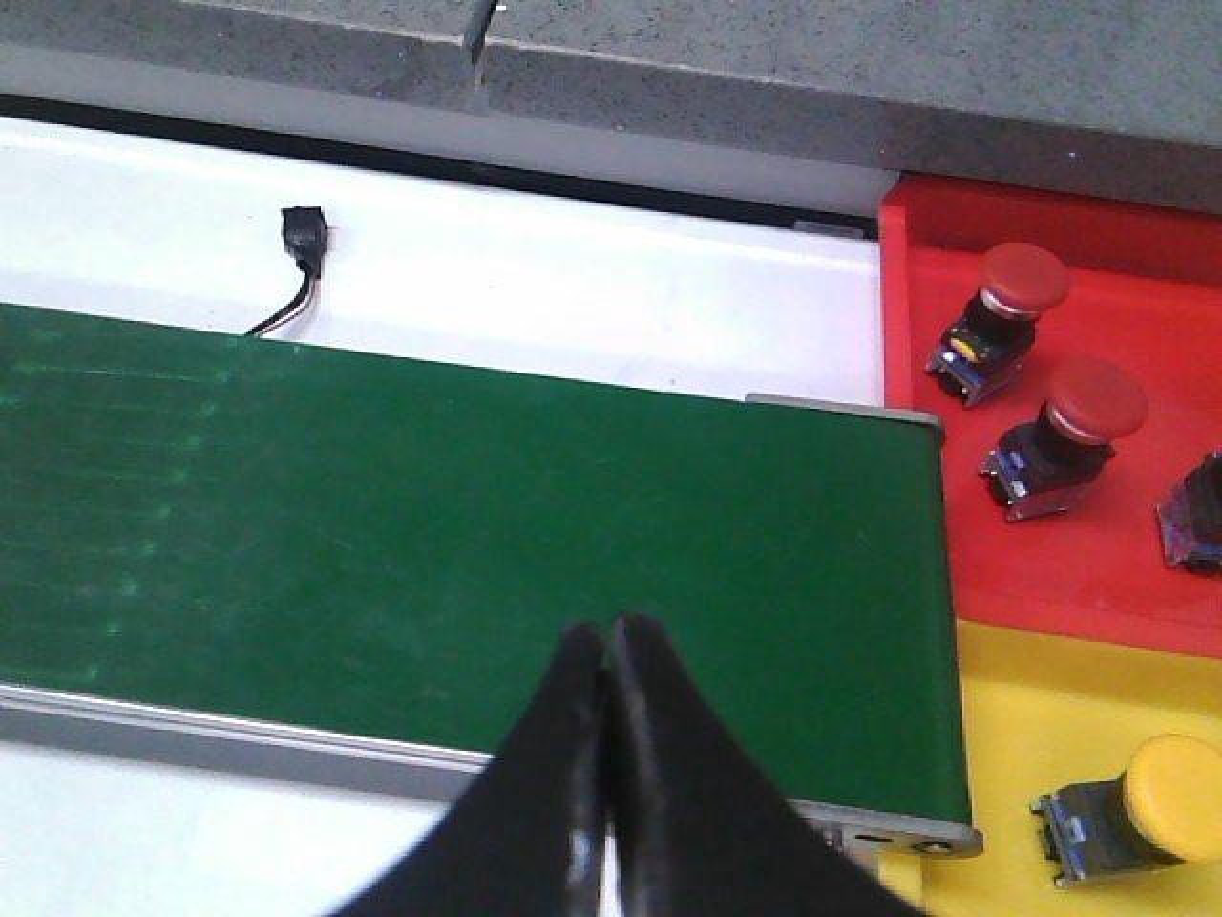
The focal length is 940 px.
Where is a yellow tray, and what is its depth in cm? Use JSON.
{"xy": [1058, 707], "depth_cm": 37.5}
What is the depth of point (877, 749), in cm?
29.9
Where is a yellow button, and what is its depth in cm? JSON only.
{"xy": [1173, 778], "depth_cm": 28.9}
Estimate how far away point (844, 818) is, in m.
0.287
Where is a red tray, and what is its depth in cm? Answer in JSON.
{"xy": [1075, 574], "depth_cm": 40.9}
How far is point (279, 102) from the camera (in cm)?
51.3
